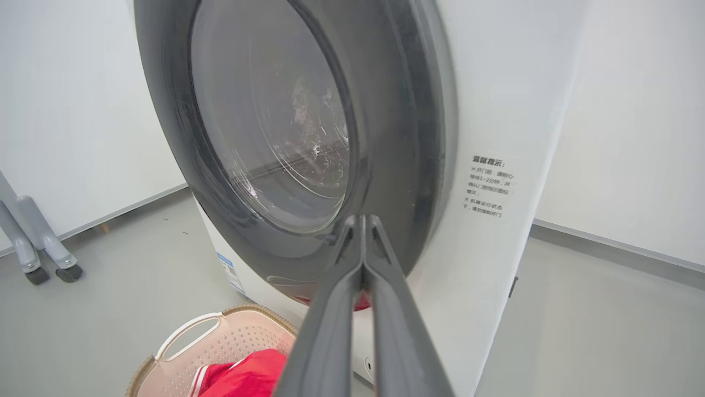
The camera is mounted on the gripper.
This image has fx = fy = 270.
Say how far the spot at pixel (589, 353) is from the spot at pixel (156, 296). (in meters) Round it. Just the number.
=> 1.05
Estimate how far the spot at pixel (109, 258) lies from the spot at pixel (102, 144) in the physical scene. (in meters) Round it. Just the number.
=> 0.42
Which is more close to camera, the spot at pixel (581, 363) or the spot at pixel (221, 283)?
=> spot at pixel (581, 363)
What's the camera depth reading for the spot at pixel (589, 353) in meters? Round it. Just the number.
=> 0.51
Work out how far the spot at pixel (556, 218) is from the spot at pixel (221, 283). (in meters) Round it. Just the number.
=> 1.01
the spot at pixel (102, 144) or the spot at pixel (156, 296) nearer to camera
=> spot at pixel (156, 296)
